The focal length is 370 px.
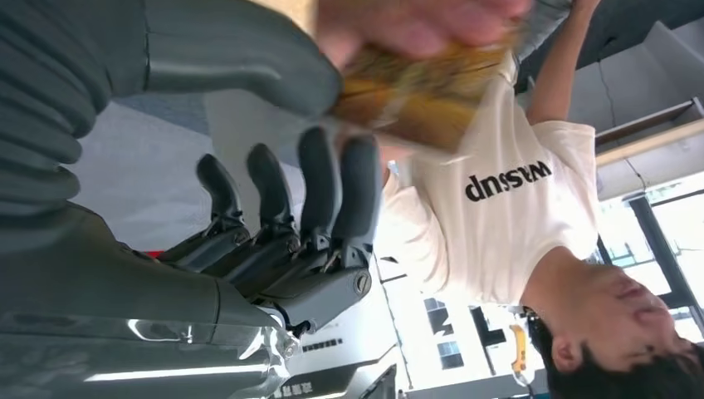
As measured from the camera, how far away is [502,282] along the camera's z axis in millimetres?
556

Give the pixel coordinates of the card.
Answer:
(424, 91)
